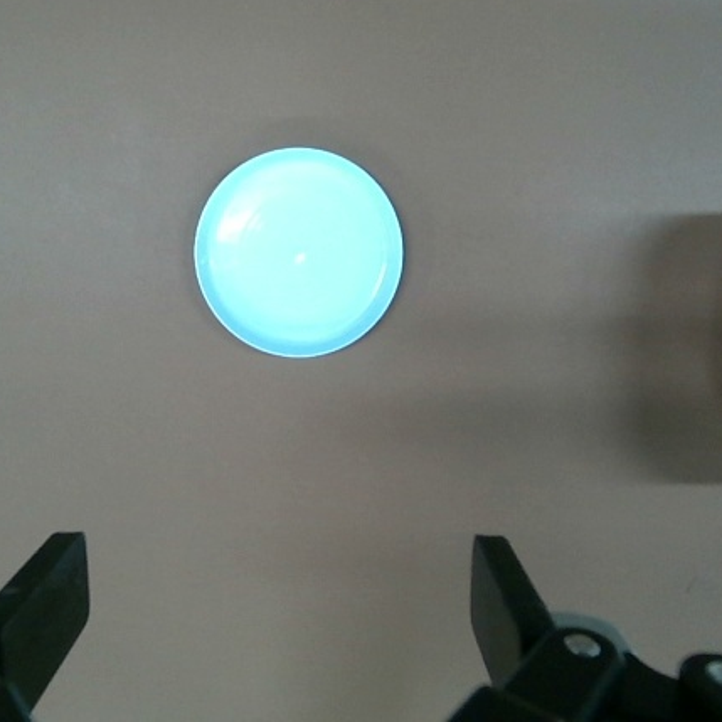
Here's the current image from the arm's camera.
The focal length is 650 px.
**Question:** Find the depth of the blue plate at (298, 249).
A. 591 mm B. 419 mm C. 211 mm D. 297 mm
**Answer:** A.

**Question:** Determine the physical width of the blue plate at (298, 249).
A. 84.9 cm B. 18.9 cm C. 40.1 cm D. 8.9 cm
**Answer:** B.

